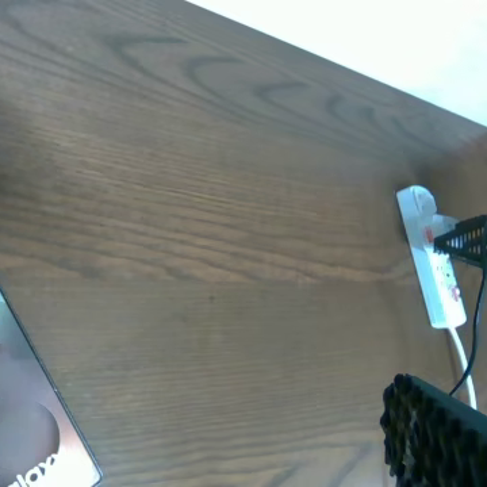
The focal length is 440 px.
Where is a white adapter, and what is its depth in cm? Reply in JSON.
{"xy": [425, 223], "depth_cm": 61.0}
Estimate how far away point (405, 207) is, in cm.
64.5
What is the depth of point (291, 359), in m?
0.453
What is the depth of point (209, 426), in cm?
38.0
